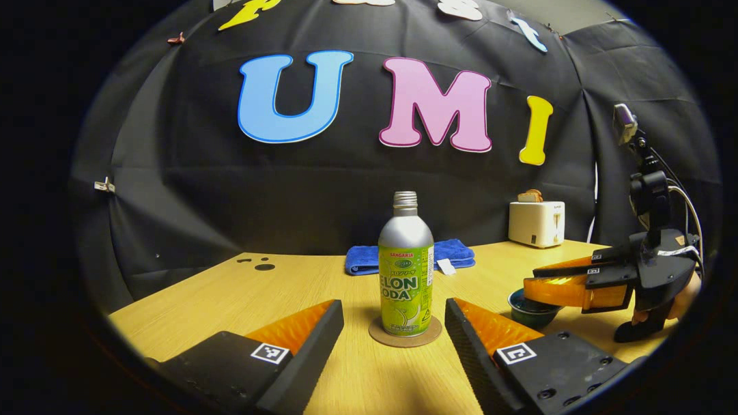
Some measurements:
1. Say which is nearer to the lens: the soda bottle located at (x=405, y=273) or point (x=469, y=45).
The soda bottle located at (x=405, y=273) is closest.
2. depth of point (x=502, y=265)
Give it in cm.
Maybe 46.2 cm.
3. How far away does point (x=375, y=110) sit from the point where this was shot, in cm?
Somewhere near 53.5 cm.
